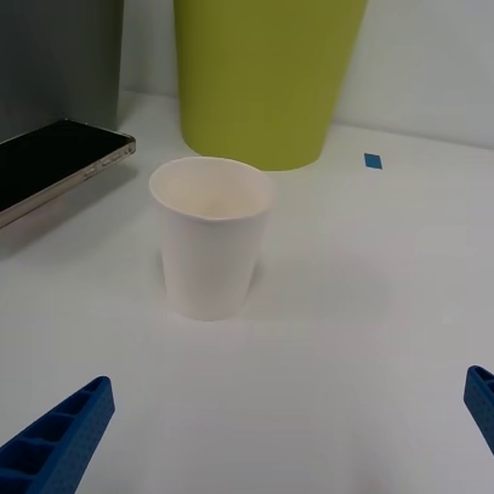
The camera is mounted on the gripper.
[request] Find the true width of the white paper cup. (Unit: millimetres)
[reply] approx. 55 millimeters
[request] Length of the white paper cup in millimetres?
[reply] approx. 101 millimeters
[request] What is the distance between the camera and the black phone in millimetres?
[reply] approx. 337 millimeters
